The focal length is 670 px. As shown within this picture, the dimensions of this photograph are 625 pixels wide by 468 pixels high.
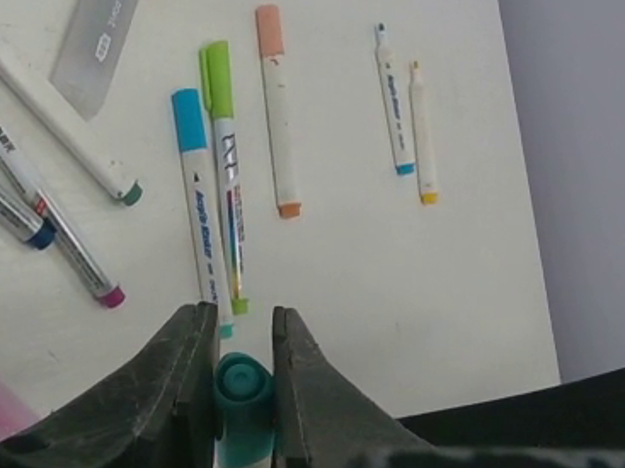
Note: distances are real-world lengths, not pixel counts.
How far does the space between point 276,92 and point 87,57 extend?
130 millimetres

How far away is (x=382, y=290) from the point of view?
0.45 m

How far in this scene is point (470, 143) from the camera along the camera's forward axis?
23.40 inches

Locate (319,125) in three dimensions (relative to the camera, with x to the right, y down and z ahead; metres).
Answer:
(0.004, -0.067, 0.417)

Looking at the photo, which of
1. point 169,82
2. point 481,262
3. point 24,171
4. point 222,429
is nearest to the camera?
point 222,429

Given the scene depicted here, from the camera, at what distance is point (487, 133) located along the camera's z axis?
24.77 inches

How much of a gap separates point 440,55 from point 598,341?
36.2 centimetres

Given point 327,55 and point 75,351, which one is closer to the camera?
point 75,351

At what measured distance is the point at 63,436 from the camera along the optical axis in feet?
0.24

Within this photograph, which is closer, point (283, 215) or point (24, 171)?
point (24, 171)

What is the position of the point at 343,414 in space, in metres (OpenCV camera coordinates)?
(0.004, 0.023, 0.085)

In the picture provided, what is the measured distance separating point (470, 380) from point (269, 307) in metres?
0.24

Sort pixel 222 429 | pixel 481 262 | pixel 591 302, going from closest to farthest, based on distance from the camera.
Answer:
pixel 222 429 → pixel 481 262 → pixel 591 302

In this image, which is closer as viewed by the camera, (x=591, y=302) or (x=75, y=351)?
(x=75, y=351)

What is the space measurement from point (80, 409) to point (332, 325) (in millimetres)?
320

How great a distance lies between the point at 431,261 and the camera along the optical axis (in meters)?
0.51

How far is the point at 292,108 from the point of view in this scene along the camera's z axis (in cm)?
39.6

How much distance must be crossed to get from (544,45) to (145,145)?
56.1cm

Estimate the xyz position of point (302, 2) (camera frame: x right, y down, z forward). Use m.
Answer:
(-0.007, -0.145, 0.421)

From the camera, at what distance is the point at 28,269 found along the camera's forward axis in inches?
9.84

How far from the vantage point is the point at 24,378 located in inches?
9.57

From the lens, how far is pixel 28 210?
0.24 meters

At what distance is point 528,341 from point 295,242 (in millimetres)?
349
